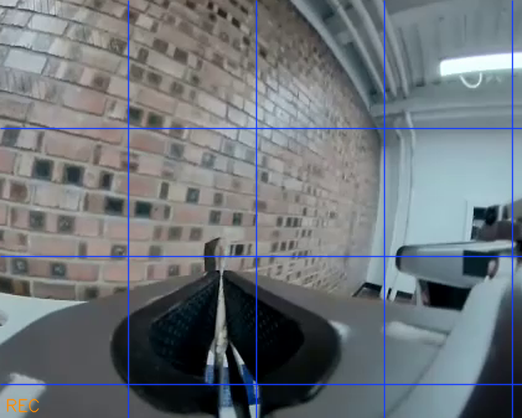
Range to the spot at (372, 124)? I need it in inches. I'd say 89.5 inches.
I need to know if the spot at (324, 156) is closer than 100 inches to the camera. Yes.
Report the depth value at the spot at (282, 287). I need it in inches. The depth is 3.6 inches.
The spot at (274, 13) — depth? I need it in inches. Looks like 27.9 inches.
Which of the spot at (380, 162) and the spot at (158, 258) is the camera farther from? The spot at (380, 162) is further.
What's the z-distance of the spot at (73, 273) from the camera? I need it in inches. Looks like 12.5 inches.
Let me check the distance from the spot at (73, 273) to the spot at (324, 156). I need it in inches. The distance is about 51.3 inches.
